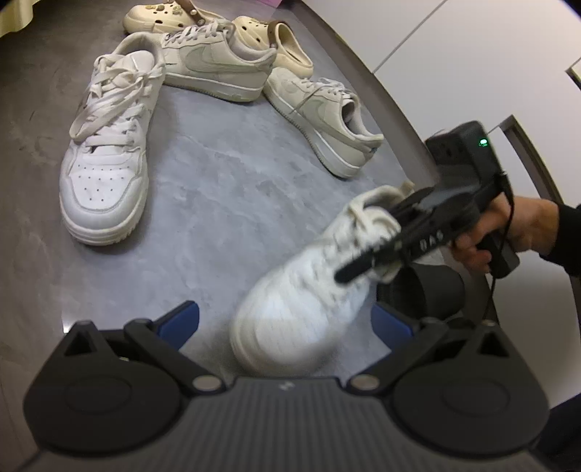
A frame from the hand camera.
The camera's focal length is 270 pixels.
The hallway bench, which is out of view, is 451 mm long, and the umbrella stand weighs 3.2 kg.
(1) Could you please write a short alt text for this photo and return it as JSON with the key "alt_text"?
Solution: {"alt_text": "A gripper's view of pale shoes on a grey floor, with a hand holding a black device at the right."}
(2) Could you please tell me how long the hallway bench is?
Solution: 451 mm
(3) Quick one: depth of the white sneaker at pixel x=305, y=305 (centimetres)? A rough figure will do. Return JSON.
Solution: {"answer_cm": 20}
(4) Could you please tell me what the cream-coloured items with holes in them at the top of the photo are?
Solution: They are a pair of clogs.
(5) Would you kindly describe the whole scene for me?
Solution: Several white and pale sneakers, along with cream clogs, are spread over a grey floor beside white furniture panels. At the right, a person's hand holds a black gripping device at one of the sneakers. The dark jaws of the camera's own gripper, with blue parts, fill the bottom of the view.
